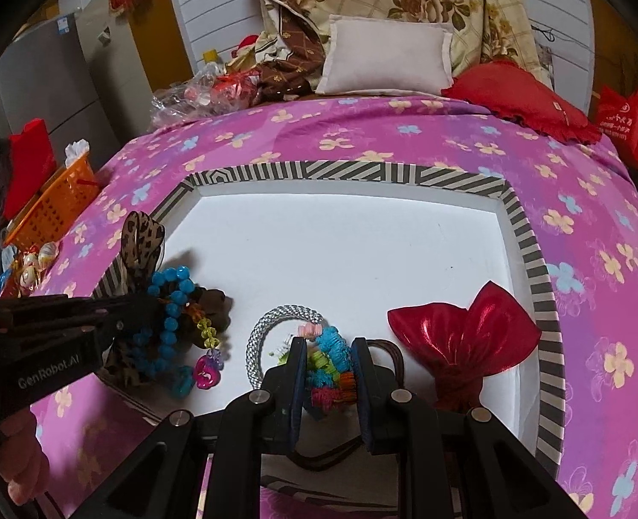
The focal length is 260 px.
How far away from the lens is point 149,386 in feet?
0.466

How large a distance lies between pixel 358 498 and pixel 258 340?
10.8cm

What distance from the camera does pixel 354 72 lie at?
0.637 metres

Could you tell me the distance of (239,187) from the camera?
269 mm

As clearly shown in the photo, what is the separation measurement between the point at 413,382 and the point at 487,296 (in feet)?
0.201

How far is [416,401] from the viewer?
66 mm

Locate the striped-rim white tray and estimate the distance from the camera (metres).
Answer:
(364,171), 0.216 metres

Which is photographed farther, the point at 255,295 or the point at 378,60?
the point at 378,60

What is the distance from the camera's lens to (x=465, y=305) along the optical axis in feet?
0.481

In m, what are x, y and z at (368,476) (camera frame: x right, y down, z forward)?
(0.023, 0.103, 0.093)

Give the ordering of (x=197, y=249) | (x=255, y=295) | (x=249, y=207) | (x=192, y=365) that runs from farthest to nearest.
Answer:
(x=249, y=207), (x=197, y=249), (x=255, y=295), (x=192, y=365)

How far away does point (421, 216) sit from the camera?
0.671 ft

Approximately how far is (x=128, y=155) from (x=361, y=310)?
2.614 feet

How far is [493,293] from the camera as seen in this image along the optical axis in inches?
4.64

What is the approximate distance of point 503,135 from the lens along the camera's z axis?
32.6cm

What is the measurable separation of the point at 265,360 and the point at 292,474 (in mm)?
69

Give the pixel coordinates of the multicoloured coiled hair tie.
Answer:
(332, 361)

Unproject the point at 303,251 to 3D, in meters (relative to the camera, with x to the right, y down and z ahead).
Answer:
(-0.012, -0.006, 0.201)

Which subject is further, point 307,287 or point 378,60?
point 378,60
